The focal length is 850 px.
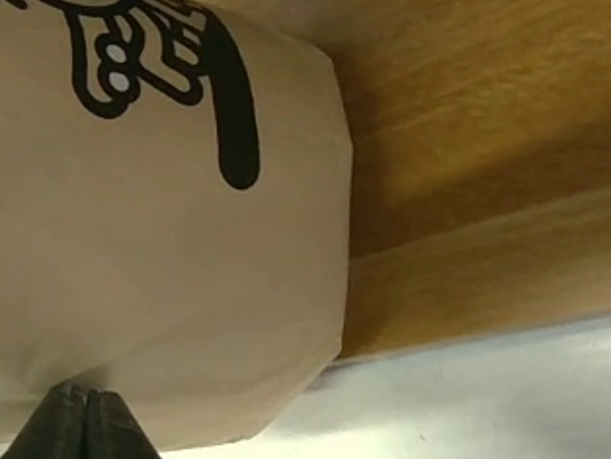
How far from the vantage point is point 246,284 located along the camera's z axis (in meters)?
0.15

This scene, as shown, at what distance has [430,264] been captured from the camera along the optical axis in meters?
0.17

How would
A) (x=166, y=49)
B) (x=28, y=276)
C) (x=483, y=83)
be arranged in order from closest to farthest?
1. (x=28, y=276)
2. (x=166, y=49)
3. (x=483, y=83)

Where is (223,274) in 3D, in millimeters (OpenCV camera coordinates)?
(-14, 8, 145)

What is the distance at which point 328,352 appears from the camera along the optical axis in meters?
0.17

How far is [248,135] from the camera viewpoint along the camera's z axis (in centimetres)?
15.0

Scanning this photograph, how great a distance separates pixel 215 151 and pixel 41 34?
3.5 centimetres

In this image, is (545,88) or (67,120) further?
(545,88)

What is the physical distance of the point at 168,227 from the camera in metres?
0.14

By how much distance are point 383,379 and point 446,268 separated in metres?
0.03

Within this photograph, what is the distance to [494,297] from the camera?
0.530 ft

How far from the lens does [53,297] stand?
12.3cm

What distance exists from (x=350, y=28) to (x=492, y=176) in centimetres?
4.6

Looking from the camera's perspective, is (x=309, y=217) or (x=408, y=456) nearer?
(x=309, y=217)

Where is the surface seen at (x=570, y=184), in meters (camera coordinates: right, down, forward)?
(0.042, -0.007, 0.154)

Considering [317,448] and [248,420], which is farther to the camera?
[317,448]

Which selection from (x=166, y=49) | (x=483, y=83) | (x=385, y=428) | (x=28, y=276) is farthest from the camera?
(x=385, y=428)

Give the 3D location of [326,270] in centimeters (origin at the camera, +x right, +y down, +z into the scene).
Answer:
(0.3, 0.8, 16.2)

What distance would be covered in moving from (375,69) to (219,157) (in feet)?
0.16

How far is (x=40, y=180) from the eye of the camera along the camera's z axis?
0.397 ft

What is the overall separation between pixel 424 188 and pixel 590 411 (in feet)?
0.16

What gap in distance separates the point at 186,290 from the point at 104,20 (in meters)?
0.05

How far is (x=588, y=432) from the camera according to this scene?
161mm
